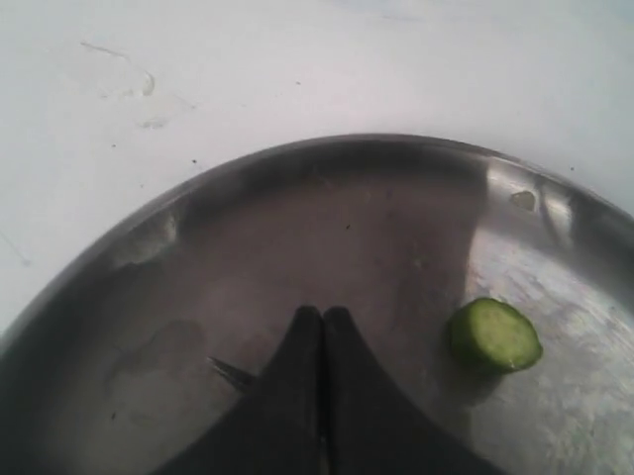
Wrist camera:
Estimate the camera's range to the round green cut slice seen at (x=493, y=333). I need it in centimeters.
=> ~13.7 centimeters.
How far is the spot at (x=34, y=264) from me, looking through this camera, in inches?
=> ~5.1 inches.
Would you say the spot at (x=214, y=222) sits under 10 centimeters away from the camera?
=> No.
